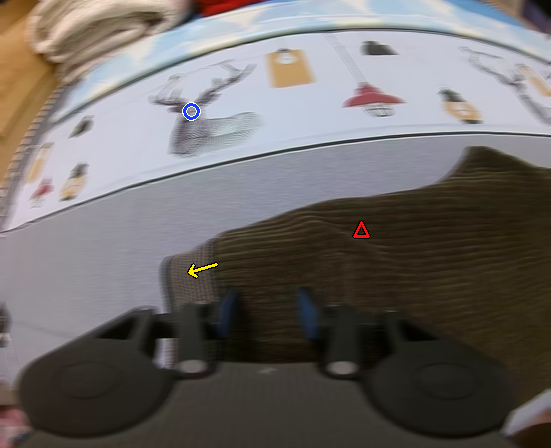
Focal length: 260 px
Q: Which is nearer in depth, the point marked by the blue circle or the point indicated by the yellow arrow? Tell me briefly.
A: The point indicated by the yellow arrow sits closer.
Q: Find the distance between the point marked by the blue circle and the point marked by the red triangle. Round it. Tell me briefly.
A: The distance is about 31 cm.
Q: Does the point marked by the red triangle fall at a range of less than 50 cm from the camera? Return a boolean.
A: true
